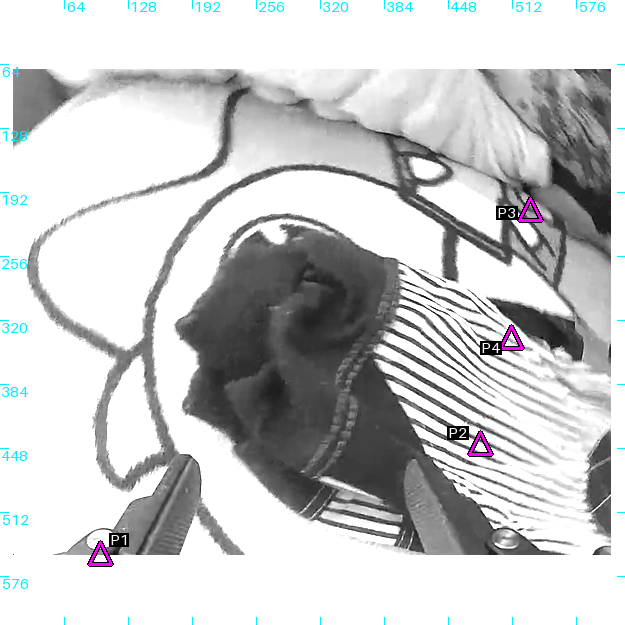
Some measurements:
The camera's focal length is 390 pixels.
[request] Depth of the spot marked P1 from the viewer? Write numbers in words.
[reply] Six centimetres.
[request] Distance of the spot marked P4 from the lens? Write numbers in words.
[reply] Twenty centimetres.
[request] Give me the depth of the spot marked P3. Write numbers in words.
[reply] Twenty-nine centimetres.
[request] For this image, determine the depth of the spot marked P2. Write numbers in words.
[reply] Seventeen centimetres.
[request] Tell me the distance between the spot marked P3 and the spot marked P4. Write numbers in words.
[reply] Fifteen centimetres.
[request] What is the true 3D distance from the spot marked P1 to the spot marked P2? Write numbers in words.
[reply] Seventeen centimetres.
